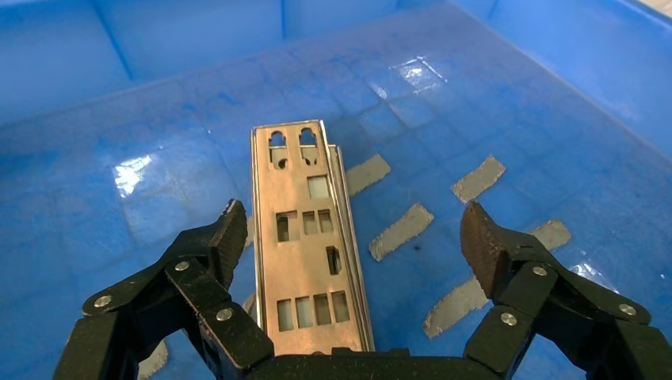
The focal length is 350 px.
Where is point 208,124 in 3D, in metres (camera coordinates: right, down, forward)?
(-0.109, -0.059, 0.290)

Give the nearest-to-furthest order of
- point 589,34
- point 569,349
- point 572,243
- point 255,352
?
1. point 255,352
2. point 569,349
3. point 572,243
4. point 589,34

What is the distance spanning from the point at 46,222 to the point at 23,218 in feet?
0.054

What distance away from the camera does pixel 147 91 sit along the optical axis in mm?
305

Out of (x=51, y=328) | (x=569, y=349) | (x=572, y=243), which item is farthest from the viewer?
(x=572, y=243)

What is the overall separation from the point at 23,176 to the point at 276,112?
194mm

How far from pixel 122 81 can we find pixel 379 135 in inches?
9.10

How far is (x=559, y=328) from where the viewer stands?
0.104 meters

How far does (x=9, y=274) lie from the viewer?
213 millimetres

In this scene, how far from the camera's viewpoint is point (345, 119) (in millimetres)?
306

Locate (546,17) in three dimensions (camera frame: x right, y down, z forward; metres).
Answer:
(0.217, -0.183, 0.353)

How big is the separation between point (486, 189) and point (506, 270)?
17.1 centimetres

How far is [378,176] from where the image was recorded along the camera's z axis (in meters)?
0.276

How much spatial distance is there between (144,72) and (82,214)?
140 mm

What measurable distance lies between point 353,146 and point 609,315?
8.63 inches

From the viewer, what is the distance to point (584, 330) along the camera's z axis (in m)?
0.098

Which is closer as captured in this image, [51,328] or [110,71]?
[51,328]

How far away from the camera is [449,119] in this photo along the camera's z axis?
0.315m

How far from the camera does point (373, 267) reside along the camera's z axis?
0.780 feet

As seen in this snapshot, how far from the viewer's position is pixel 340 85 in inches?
12.89

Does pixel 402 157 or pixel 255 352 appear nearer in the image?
pixel 255 352

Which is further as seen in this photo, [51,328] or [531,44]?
[531,44]

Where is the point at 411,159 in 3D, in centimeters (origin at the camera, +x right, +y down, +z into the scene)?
(6.2, -2.9, 28.6)
